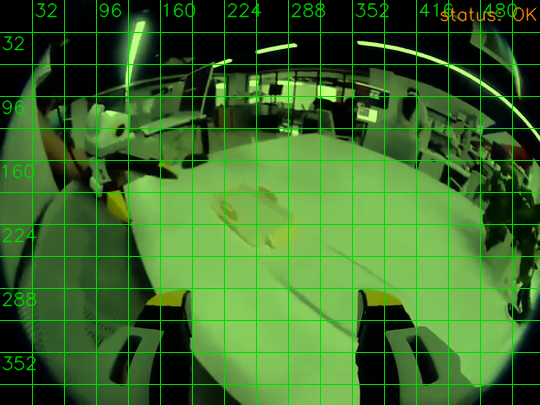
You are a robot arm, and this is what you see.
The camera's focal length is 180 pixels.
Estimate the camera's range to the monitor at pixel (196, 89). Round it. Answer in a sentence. The monitor at pixel (196, 89) has a depth from the camera of 0.63 m.
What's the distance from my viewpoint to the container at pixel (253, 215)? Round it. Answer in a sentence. Seen from the camera, the container at pixel (253, 215) lies at a depth of 0.35 m.
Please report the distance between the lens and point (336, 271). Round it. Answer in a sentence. From where the picture was taken, point (336, 271) is about 0.25 m away.
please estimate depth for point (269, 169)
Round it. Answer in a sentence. Looking through the camera, point (269, 169) is about 0.56 m away.
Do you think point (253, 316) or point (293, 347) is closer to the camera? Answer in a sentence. Of point (253, 316) and point (293, 347), the camera is closer to point (293, 347).
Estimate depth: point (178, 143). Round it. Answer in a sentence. The image puts point (178, 143) at a depth of 0.95 m.
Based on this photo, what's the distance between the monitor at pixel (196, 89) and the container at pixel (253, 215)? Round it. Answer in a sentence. The distance of the monitor at pixel (196, 89) from the container at pixel (253, 215) is about 0.70 m.
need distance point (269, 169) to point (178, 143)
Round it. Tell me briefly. Straight-line distance, point (269, 169) to point (178, 143): 0.75 m.
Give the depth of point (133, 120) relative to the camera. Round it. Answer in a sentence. From the viewpoint of this photo, point (133, 120) is 3.49 m away.
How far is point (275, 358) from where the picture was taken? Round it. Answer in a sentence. Measured from the camera, point (275, 358) is 0.14 m away.
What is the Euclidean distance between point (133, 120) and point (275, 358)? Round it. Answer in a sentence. From point (133, 120) to point (275, 358) it is 5.86 m.
